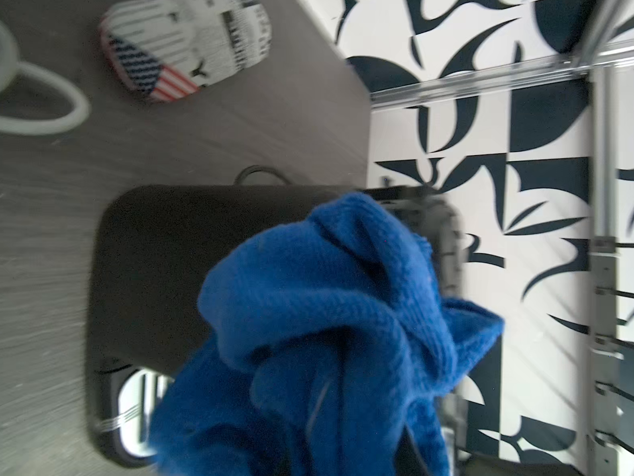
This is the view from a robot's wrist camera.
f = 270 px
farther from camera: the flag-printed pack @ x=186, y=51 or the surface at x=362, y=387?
The flag-printed pack @ x=186, y=51 is farther.
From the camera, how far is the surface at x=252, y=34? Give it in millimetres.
It's roughly 271 millimetres from the lens.
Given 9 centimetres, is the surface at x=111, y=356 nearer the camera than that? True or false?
false
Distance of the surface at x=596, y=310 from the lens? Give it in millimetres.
429 millimetres or so.
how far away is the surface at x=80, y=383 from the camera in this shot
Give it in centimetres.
Around 20.9 centimetres.
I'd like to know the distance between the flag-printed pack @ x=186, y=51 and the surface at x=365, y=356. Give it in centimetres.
Approximately 25.1 centimetres.
